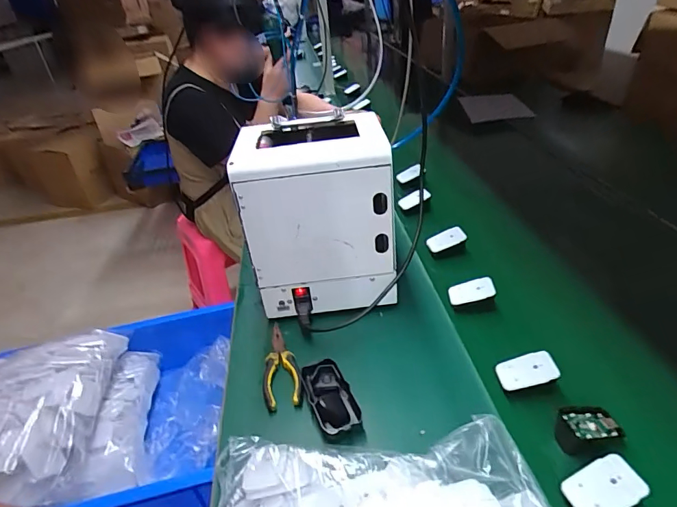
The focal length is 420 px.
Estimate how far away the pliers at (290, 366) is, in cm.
59.8
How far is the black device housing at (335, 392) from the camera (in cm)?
53.6
